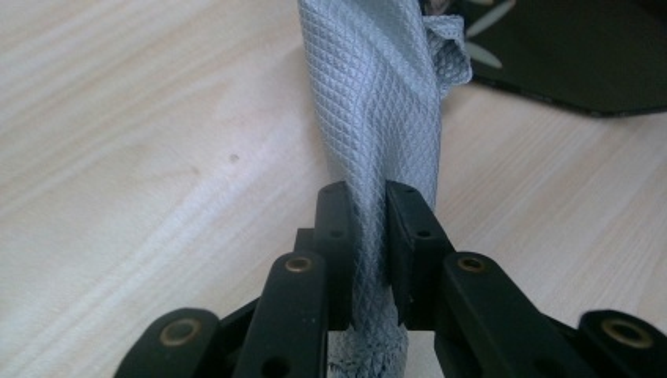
Say the depth of the point at (30, 107).
[A] 20.8 centimeters
[B] 34.3 centimeters
[C] 12.7 centimeters
[D] 56.4 centimeters
C
I'm trying to figure out if the point at (186, 14) or the point at (353, 151) is closer to the camera. Which?
[A] the point at (353, 151)
[B] the point at (186, 14)
A
From this vantage point, how far off is the cloth at (378, 118)?
[A] 30.6 centimeters
[B] 9.7 centimeters
[C] 17.2 centimeters
B
is the point at (423, 107) nearer to camera compared to the point at (430, 293)
[A] Yes
[B] No
B
